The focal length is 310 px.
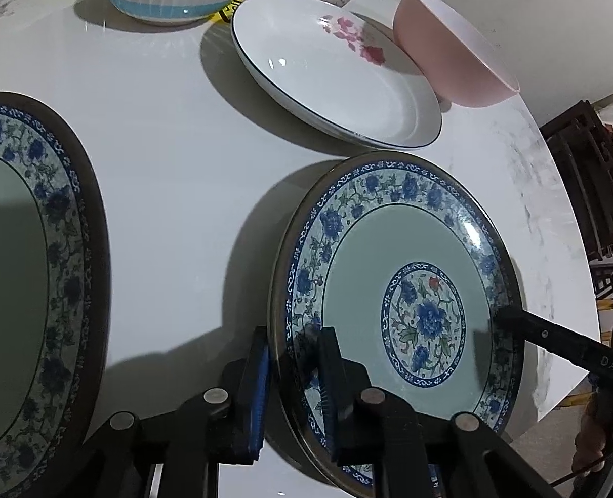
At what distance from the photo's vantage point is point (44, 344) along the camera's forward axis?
82 millimetres

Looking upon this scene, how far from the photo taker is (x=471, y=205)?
198mm

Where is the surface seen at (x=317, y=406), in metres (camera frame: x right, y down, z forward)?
(0.005, 0.062, 0.113)

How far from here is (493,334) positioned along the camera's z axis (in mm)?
187

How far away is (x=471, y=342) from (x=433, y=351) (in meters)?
0.038

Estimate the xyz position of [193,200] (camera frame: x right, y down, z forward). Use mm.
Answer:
(-52, -23, 137)

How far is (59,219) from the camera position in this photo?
95 millimetres

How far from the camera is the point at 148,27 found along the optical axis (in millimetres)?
161

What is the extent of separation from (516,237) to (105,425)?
351 millimetres

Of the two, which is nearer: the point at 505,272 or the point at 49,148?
the point at 49,148

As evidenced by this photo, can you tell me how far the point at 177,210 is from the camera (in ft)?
0.434

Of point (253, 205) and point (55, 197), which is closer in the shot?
point (55, 197)

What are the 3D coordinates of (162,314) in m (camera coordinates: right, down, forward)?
(-0.058, 0.026, 0.115)

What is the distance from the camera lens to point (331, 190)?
0.475 feet

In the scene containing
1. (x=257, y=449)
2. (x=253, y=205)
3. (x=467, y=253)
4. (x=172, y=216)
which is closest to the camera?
(x=257, y=449)

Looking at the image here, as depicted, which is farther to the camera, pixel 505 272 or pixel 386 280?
pixel 505 272

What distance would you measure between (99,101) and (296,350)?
16.4cm

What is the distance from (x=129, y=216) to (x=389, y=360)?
14.3cm

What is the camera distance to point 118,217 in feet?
0.389

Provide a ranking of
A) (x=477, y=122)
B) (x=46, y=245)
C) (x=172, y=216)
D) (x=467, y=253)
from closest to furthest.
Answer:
(x=46, y=245) → (x=172, y=216) → (x=467, y=253) → (x=477, y=122)

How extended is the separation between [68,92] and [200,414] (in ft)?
0.587

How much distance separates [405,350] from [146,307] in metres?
0.130

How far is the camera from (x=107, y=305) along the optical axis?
8.9cm
